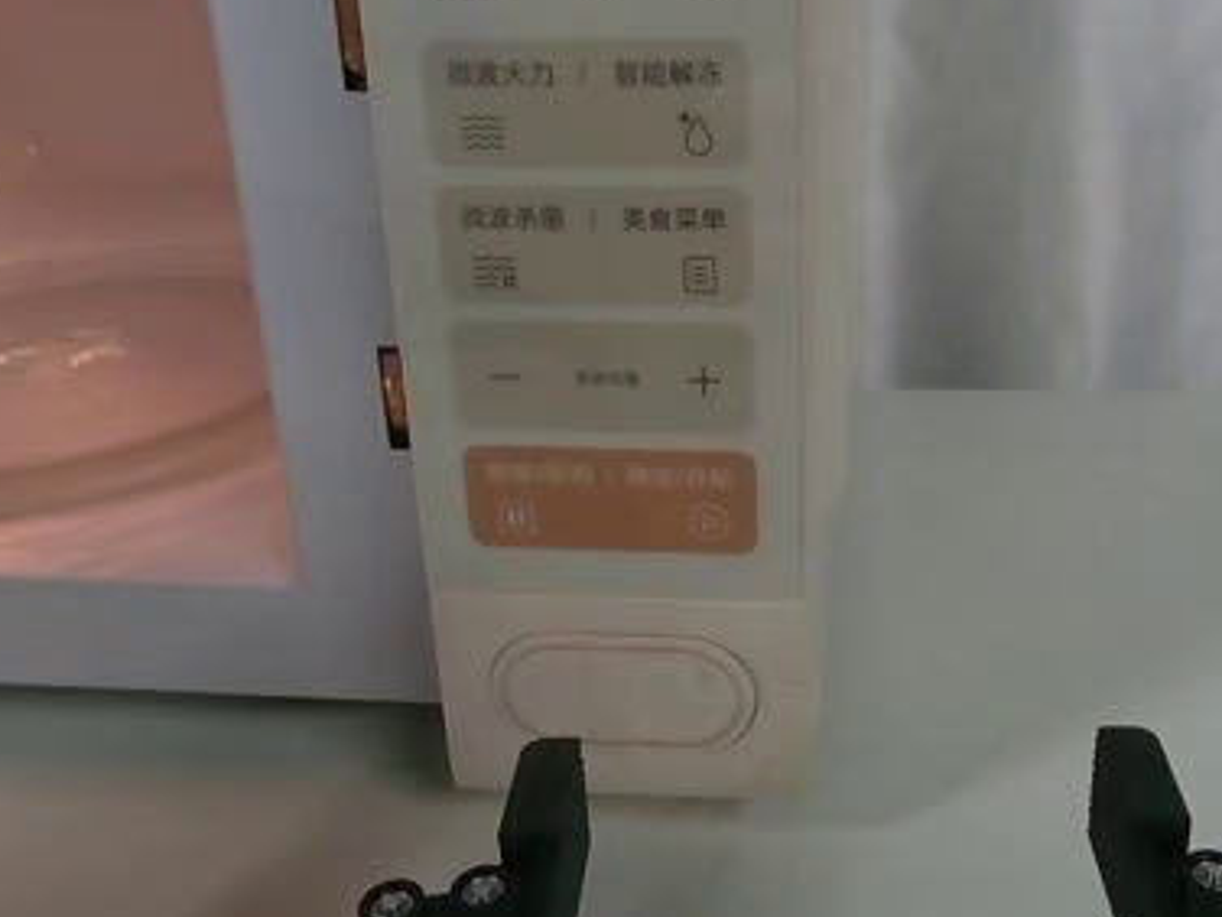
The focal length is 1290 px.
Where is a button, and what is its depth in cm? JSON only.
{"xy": [684, 694], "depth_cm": 27.5}
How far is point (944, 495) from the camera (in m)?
0.45
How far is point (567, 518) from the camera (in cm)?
26.0
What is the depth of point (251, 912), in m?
0.27
